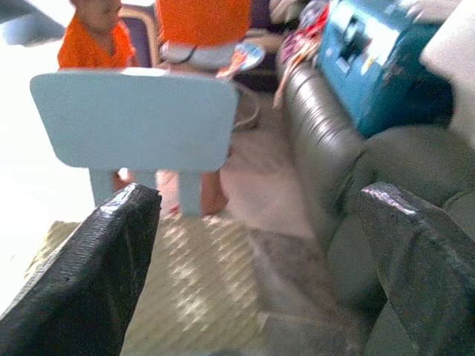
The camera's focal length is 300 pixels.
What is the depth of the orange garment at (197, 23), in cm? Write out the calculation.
True size ≈ 26.8 cm
Edges: (160, 23), (249, 23)
Size in pixels = 249 − 160 = 89 px
Distance from the camera = focal length × true size / size in pixels = 300 × 26.8 / 89 = 90.3 cm
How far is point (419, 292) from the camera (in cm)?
7.2
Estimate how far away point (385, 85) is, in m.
0.695
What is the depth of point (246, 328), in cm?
51.5
